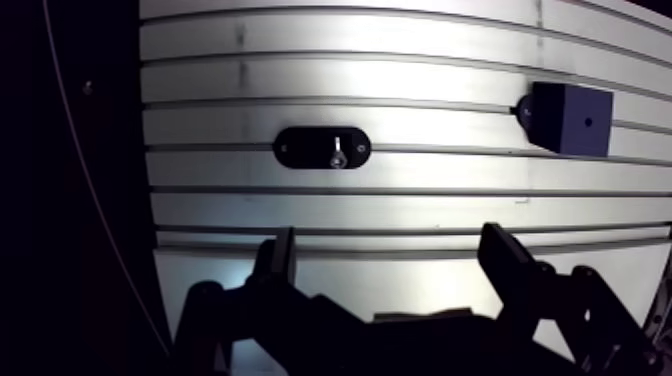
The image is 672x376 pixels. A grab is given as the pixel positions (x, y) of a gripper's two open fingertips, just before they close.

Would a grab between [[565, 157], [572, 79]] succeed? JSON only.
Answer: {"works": true}

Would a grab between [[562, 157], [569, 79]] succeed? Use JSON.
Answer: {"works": true}

